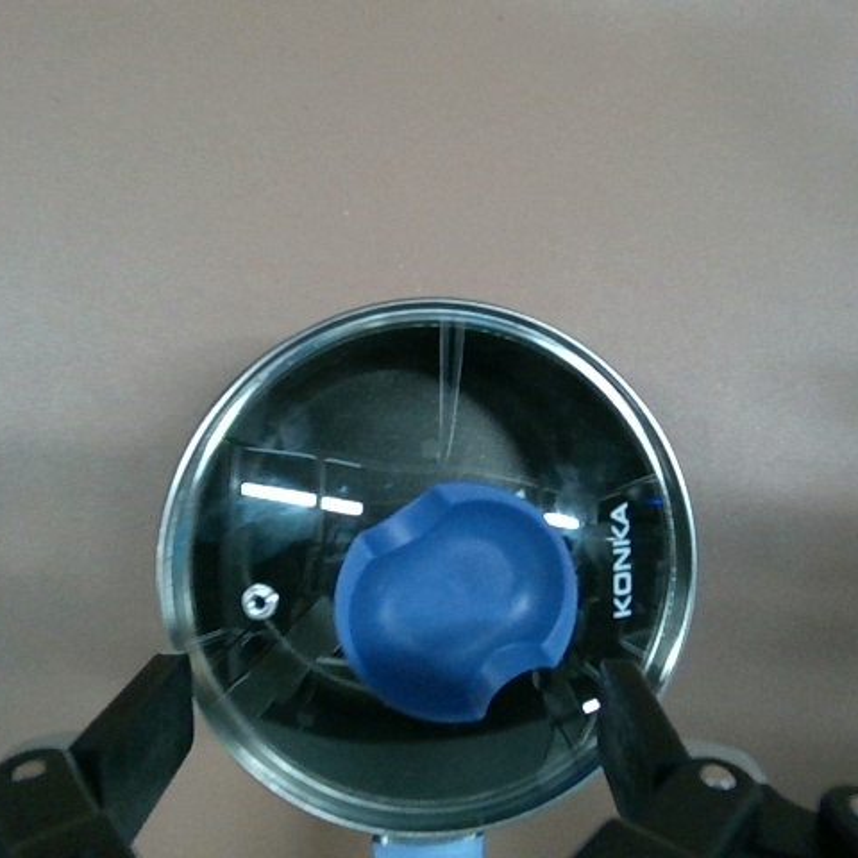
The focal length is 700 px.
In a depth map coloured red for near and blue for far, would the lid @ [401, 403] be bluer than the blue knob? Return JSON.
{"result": "yes"}

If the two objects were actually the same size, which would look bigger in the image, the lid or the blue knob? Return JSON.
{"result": "the blue knob"}

